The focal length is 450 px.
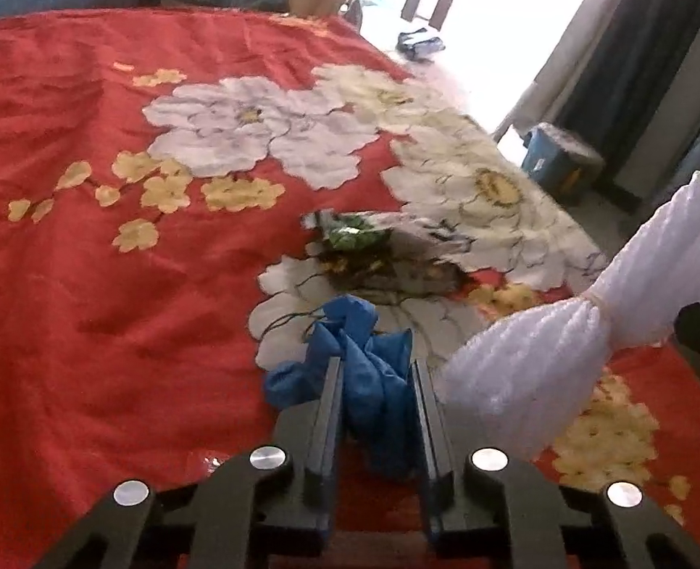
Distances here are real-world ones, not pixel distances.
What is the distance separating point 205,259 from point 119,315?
0.05 metres

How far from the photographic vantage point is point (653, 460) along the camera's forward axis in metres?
0.17

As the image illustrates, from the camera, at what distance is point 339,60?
0.42 meters

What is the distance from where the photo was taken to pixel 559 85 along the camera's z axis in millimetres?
1647

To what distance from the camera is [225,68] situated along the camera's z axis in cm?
34.1

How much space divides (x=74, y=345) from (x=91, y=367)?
0.039 feet

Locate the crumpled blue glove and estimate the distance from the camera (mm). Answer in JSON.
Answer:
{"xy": [364, 368], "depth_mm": 116}

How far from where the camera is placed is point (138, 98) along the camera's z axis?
268mm

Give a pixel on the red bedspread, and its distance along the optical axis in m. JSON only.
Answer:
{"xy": [19, 339], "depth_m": 0.131}

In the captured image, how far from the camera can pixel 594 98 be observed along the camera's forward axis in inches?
62.44

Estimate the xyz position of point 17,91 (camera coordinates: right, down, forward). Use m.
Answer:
(-0.249, -0.137, 0.238)

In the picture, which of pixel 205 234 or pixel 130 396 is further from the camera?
pixel 205 234

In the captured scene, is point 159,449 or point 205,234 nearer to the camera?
point 159,449

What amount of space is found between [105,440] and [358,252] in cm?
12.9

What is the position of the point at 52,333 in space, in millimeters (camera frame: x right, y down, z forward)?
(-112, 19, 140)

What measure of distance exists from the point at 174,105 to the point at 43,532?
0.27 metres

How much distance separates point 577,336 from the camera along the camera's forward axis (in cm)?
13.3

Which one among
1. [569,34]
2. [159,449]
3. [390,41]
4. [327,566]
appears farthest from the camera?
[569,34]

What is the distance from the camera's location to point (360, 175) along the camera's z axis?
268mm
